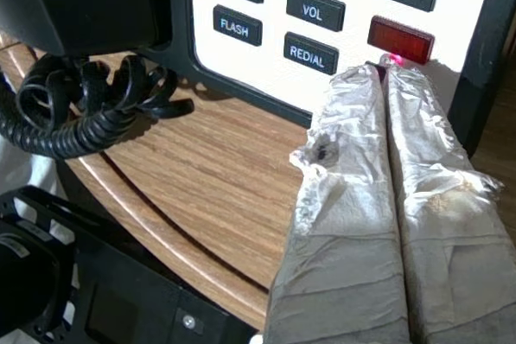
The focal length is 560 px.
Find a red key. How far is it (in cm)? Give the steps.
Position in the image: (400, 40)
Edges: (370, 29), (429, 51)
Size in the image = √((429 − 370)² + (51 − 29)²) = 63 px
True size ≈ 1.4 cm
Depth = focal length × true size / size in the image = 560 × 1.4 / 63 = 12.4 cm
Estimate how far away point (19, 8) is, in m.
0.135
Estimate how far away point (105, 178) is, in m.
0.246
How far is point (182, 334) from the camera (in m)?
0.462
